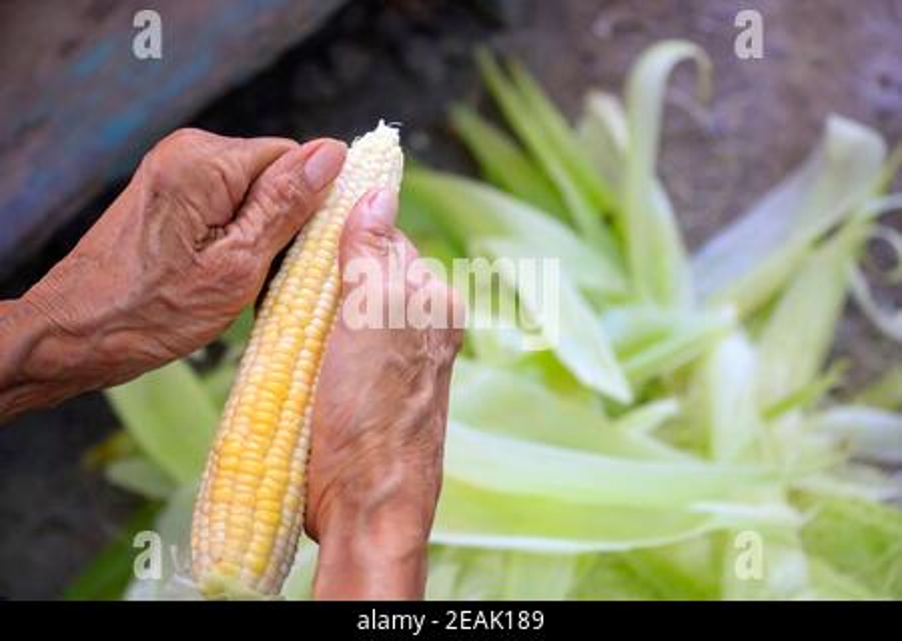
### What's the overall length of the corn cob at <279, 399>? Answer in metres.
0.195 m

